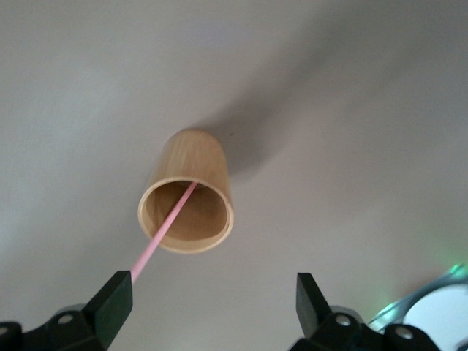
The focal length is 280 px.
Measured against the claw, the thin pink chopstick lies left.
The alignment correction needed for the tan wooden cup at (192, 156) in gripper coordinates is 2.9 cm left and 6.6 cm up.
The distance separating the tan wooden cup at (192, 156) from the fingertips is 13.2 cm.
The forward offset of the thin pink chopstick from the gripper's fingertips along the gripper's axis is 7.0 cm.
